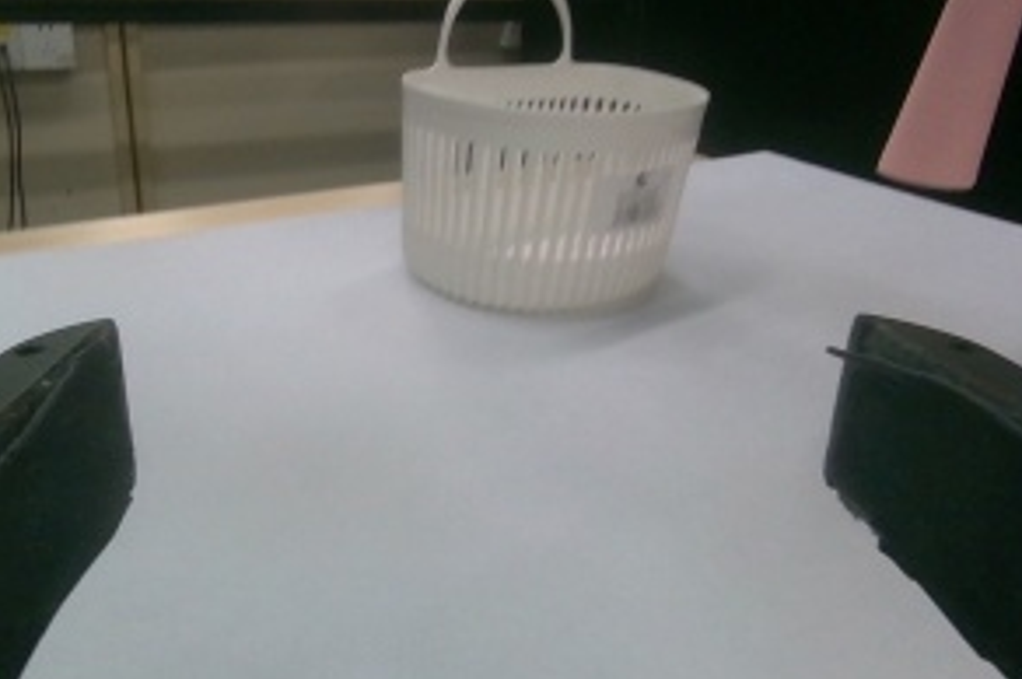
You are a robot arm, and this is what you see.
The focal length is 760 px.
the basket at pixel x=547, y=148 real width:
6 inches
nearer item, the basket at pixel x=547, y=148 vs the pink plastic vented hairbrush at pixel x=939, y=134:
The pink plastic vented hairbrush
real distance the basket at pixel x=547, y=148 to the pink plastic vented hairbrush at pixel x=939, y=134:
6 inches
